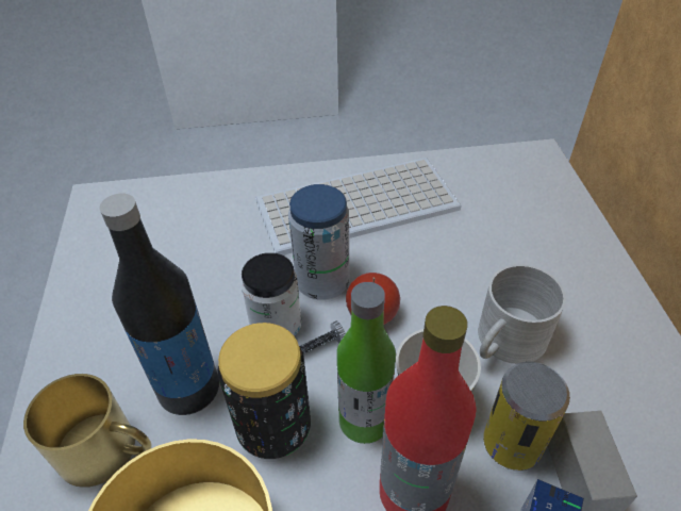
Q1. Measure the jar at column 271, row 292 to the bottle at column 159, row 314, straight line. I need it in millimeters. Leave out the unit.
A1. 156

Q2. Find the distance between the bolt at column 325, row 338 and the camera. I need it in millimeters. Leave out the unit.
A2. 753

Q3. Looking at this photo, is the bottle at column 159, row 314 farther from the camera than the jar at column 271, row 292? Return a boolean.
A3. False

Q4. What is the depth value of the keyboard at column 369, row 200? I need it in millimeters. Leave out the unit.
A4. 934

Q5. Find the real distance, not the image one, between the keyboard at column 369, row 200 and the bolt at column 325, row 338. I need it in millimeters. Leave out the unit.
A5. 271

Q6. I want to know how far pixel column 644, row 504 is from the camera. I need it in millimeters. Leave out the unit.
A6. 625

